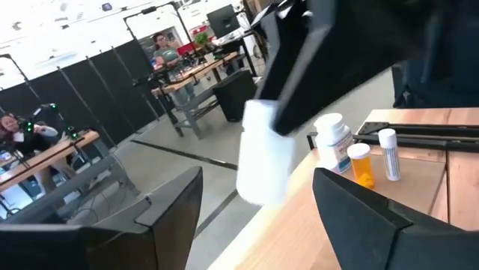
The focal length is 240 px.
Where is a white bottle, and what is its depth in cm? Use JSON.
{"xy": [333, 139], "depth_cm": 35.2}
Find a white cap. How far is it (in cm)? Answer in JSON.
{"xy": [358, 150], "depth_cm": 30.8}
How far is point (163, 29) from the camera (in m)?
3.90
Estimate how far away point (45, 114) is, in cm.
278.6
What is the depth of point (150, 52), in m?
3.77
